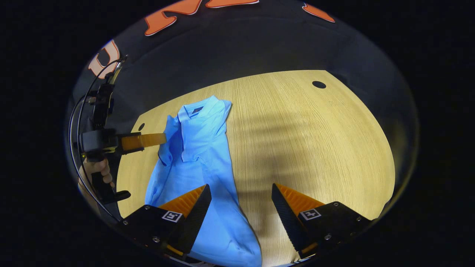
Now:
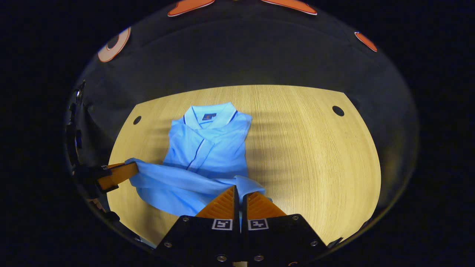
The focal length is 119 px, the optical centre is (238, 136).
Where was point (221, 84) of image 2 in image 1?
[207, 84]
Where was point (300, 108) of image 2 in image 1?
[277, 88]
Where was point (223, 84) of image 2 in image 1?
[209, 83]
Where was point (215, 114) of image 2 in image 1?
[202, 107]
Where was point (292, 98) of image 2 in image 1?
[270, 82]
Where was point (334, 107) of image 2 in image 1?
[314, 82]
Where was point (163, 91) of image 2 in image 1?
[160, 99]
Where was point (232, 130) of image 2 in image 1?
[213, 114]
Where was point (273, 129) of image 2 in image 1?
[251, 109]
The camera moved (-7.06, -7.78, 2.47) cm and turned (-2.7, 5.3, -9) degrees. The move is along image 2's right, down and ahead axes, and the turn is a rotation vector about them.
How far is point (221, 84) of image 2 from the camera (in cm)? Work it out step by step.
Same point in image 1: (207, 84)
Lens distortion: too large to triangulate
Depth by eye ≈ 41.9 cm
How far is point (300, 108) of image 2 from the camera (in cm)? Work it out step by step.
Same point in image 1: (277, 88)
Lens distortion: too large to triangulate
Depth by eye ≈ 33.7 cm
